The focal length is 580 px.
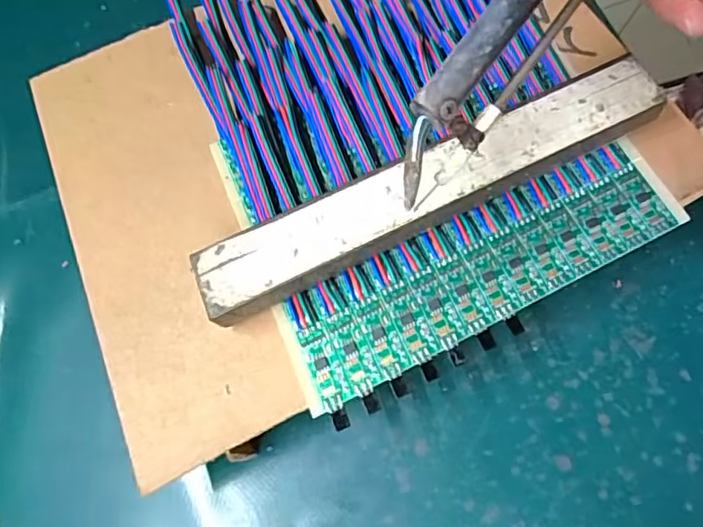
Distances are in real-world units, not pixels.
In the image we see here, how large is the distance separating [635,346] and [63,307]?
0.261 metres

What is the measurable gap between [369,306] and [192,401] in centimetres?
7.4

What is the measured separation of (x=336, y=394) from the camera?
22.5cm

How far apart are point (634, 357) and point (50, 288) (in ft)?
0.890

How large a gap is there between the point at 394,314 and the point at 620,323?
101mm

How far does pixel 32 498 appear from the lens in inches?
10.74

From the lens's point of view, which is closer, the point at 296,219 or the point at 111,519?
the point at 296,219

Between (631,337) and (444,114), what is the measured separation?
0.462 feet

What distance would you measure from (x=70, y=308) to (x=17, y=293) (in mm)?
31

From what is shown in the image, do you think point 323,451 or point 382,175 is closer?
point 382,175

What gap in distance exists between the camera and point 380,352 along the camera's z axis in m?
0.226

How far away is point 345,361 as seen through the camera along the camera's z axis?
22.8 centimetres

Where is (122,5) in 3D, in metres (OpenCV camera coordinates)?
(-0.138, -0.159, 0.360)

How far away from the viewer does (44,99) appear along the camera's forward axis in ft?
0.981

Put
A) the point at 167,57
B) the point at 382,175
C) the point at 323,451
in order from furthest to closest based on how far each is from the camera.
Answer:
the point at 167,57
the point at 323,451
the point at 382,175

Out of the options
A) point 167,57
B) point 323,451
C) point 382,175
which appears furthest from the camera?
point 167,57

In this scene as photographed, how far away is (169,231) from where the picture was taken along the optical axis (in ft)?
0.853

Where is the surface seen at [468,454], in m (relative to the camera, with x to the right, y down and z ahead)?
(0.049, 0.076, 0.241)

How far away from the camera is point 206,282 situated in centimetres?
22.7

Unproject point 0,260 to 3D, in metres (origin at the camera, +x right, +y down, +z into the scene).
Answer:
(-0.169, -0.004, 0.314)

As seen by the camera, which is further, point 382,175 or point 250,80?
point 250,80

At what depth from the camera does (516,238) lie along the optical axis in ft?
0.748

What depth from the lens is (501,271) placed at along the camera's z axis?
0.739 ft
